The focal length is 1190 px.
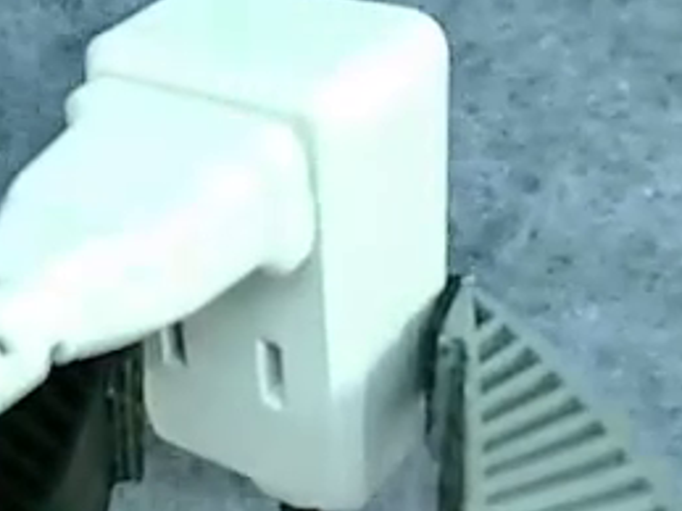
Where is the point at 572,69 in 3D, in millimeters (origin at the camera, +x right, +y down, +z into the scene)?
(21, -17, 113)

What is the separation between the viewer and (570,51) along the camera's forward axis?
112 millimetres

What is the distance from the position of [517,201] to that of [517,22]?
19 millimetres

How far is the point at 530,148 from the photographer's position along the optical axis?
0.117m

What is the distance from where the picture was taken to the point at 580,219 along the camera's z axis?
0.399ft

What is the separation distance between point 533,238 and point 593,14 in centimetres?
2.4

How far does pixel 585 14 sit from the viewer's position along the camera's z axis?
0.361 feet

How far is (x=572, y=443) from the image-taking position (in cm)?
10.3

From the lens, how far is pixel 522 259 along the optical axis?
0.124 meters

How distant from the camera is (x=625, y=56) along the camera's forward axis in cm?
11.2

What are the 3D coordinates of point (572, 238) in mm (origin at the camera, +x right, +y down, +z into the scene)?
(23, -2, 123)

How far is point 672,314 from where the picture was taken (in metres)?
0.128

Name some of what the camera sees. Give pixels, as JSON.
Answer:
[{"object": "white two-prong plug", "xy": [143, 225]}, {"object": "white outlet cube", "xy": [385, 214]}]
